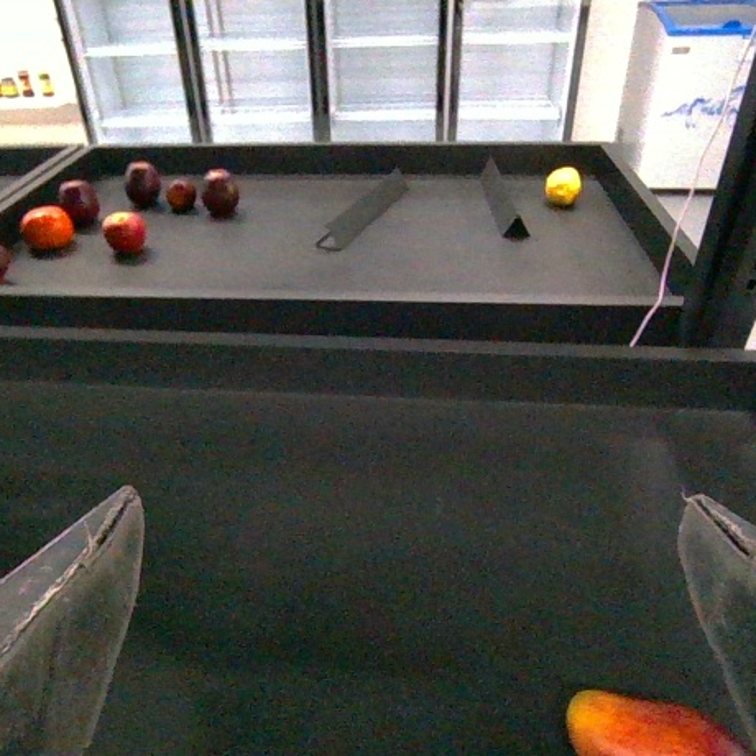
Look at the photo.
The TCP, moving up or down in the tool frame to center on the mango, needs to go 13.9 inches down.
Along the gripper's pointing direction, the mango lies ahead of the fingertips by 7.0 inches.
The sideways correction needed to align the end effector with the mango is 7.4 inches right.
